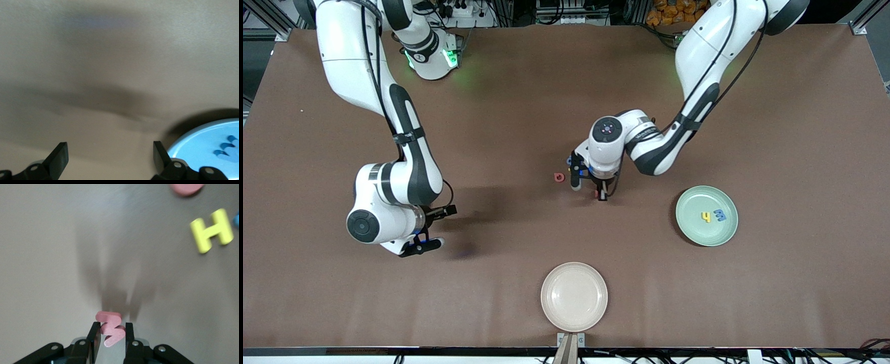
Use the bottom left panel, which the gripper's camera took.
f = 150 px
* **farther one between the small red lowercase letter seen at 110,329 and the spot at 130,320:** the spot at 130,320
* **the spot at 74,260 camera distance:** 17.4 centimeters
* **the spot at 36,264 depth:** 18.2 centimeters
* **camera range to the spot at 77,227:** 16.8 centimeters
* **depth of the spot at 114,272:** 17.0 centimeters
